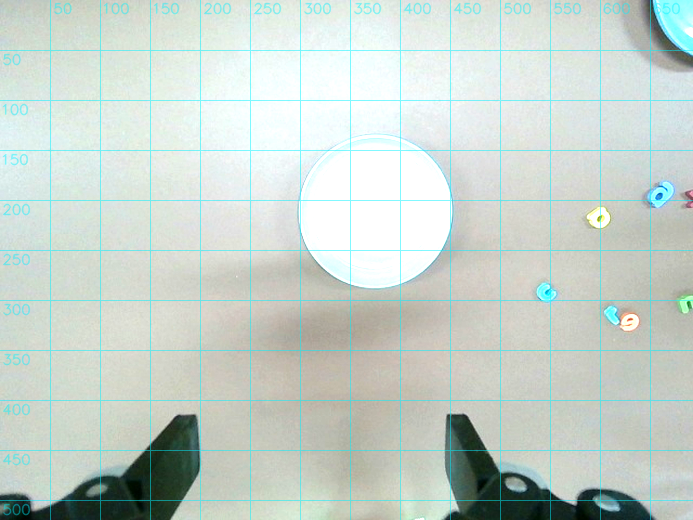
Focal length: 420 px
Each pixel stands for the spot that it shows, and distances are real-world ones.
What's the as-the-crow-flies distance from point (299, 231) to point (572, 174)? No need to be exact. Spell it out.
Three hundred seventy-seven millimetres.
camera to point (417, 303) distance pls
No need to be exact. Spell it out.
Five hundred ninety-five millimetres.
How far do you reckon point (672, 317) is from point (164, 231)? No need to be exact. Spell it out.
Seven hundred thirty-six millimetres.
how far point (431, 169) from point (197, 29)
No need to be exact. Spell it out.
Three hundred thirty-nine millimetres.
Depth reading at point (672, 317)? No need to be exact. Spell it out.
Six hundred ten millimetres.
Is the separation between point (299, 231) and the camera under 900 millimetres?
Yes.
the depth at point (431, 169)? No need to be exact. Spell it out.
Five hundred thirty-six millimetres.
